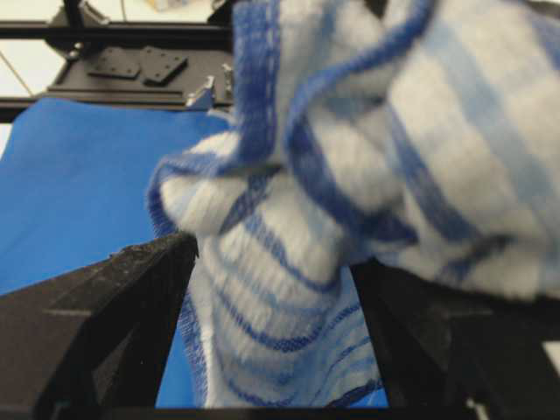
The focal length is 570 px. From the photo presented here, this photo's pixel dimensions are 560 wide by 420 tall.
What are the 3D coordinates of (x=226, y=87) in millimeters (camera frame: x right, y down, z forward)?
(-53, -140, 603)

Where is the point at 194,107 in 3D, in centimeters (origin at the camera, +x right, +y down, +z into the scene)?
(-8.3, -11.3, 57.6)

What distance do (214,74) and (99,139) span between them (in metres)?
0.154

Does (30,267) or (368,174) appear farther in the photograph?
(30,267)

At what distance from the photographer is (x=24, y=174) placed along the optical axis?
20.53 inches

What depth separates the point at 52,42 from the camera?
716mm

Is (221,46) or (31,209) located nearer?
(31,209)

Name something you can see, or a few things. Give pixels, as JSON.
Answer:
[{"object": "towel", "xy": [393, 148]}]

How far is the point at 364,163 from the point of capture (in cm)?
9.2

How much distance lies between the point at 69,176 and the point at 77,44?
0.880 ft

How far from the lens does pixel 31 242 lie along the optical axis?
46.7 centimetres

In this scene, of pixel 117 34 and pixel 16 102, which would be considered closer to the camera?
pixel 16 102

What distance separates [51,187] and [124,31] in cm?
27.9

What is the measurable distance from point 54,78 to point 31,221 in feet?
0.813

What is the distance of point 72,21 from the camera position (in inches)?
27.62

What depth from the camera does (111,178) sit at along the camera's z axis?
0.516 metres

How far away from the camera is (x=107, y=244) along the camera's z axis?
46.3cm

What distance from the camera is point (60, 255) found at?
45.7 centimetres
